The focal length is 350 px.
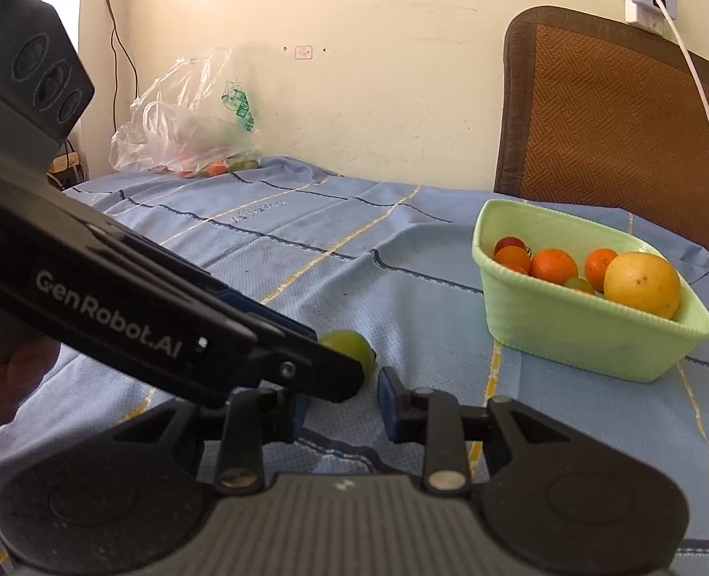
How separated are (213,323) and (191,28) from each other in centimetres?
78.0

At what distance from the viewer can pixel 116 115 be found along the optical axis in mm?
690

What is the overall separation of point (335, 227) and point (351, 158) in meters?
0.237

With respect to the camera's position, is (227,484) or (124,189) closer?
(227,484)

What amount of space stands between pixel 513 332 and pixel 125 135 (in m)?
0.748

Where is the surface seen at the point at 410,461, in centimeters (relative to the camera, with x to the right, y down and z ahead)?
(2.3, 7.1, 13.2)

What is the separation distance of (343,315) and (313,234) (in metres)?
0.138

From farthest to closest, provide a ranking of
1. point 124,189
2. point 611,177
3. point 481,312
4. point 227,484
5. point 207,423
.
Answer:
point 124,189 → point 611,177 → point 481,312 → point 207,423 → point 227,484

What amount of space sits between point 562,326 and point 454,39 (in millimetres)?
414

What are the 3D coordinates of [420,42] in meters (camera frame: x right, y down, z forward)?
(0.095, -0.340, 0.401)

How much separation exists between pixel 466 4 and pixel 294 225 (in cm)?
38.1

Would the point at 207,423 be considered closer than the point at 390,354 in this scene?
Yes

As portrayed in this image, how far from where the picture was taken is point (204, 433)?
83mm

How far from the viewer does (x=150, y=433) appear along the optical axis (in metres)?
0.068

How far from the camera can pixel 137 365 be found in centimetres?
6.2

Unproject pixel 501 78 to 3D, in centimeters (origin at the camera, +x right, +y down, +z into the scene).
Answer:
(19.5, -27.4, 37.7)

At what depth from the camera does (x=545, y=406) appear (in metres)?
0.156

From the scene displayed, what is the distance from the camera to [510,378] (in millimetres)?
175

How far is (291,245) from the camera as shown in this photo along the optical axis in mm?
310

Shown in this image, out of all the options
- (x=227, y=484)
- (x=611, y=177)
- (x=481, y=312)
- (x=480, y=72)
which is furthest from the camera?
(x=480, y=72)

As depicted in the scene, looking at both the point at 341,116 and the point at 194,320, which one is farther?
the point at 341,116

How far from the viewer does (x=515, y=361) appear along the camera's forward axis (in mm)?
186

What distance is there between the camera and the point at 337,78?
0.481m
